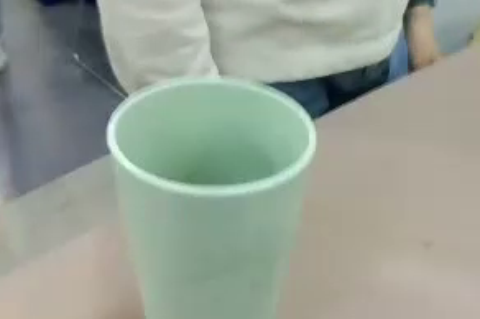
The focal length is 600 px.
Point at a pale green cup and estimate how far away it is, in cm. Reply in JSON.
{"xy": [212, 153], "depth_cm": 30.0}
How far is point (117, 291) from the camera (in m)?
0.376
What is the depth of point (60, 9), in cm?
261.0
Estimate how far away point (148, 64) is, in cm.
50.4
